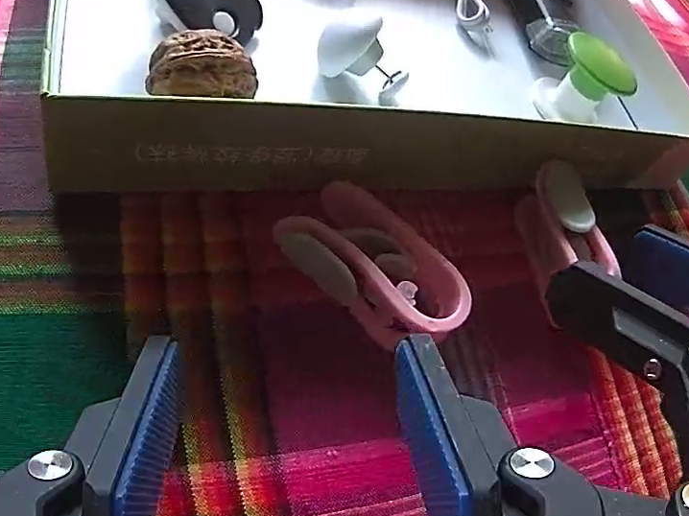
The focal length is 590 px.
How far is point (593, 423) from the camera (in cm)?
14.6
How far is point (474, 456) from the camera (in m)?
0.079
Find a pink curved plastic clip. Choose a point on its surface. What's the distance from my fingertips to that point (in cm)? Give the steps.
Where the fingertips would meet: at (285, 354), depth ≈ 13.1 cm
Pink curved plastic clip: at (369, 246), depth ≈ 14.4 cm
Forward = object depth - fingertip depth = 14.4 - 13.1 = 1.3 cm
Right of the fingertips ≈ 2.1 cm
Down from the fingertips ≈ -2.3 cm
Total distance = √(forward² + right² + down²) = √(1.3² + 2.1² + (-2.3)²) = 3.4 cm
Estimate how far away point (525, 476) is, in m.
0.073
